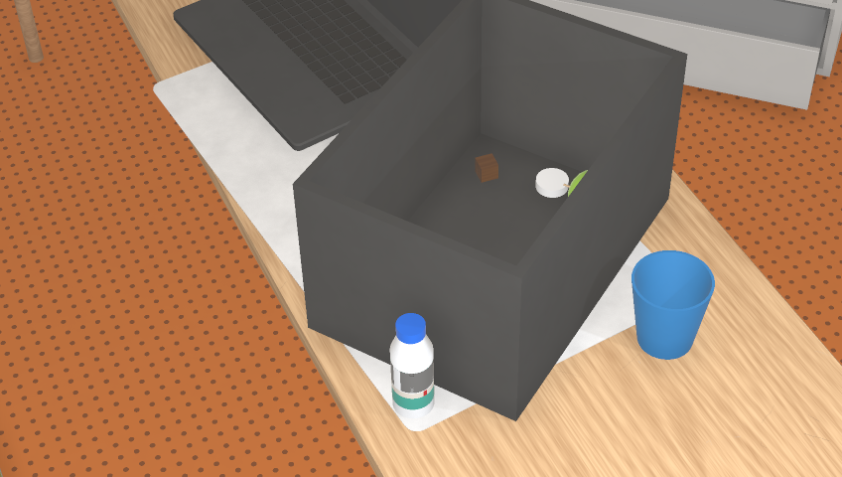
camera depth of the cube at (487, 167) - 6 feet.
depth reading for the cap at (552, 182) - 6 feet.
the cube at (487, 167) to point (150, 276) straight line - 3 feet.
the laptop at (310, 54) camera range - 7 feet.
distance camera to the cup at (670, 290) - 6 feet.
